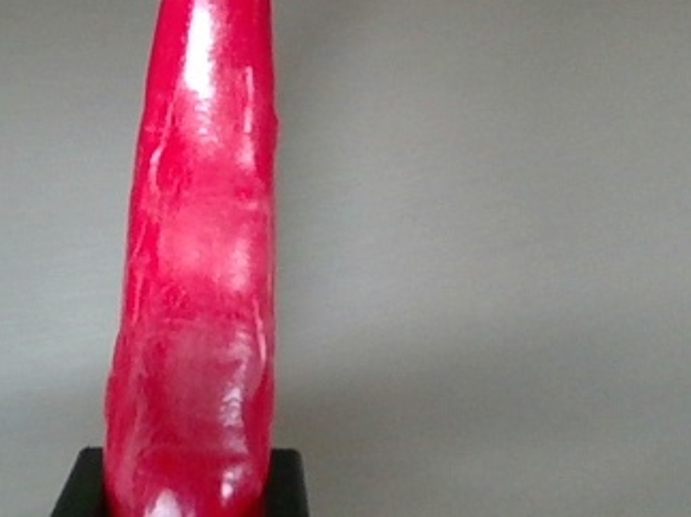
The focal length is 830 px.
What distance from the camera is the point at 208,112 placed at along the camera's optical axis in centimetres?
14.6

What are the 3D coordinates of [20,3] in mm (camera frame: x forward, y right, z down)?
(230, -96, -75)

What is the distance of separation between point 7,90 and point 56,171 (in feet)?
0.093

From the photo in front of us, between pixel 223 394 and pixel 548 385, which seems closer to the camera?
pixel 223 394

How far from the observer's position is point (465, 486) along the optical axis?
237mm

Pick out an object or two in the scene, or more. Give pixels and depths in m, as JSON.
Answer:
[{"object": "chili", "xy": [202, 218], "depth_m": 0.144}]

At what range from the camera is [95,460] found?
0.152 meters

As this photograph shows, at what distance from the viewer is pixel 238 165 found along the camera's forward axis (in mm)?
146

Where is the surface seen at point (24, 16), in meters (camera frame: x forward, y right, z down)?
(0.229, -0.094, -0.071)

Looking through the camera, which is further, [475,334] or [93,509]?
[475,334]

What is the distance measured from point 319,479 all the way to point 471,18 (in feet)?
0.464

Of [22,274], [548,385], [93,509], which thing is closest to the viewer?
[93,509]

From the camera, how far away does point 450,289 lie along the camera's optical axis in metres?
0.242

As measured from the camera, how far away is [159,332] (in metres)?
0.140

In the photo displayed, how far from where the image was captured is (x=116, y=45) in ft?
0.765

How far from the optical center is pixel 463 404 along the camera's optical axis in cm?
23.9

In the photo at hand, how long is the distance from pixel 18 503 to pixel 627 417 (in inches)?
6.62
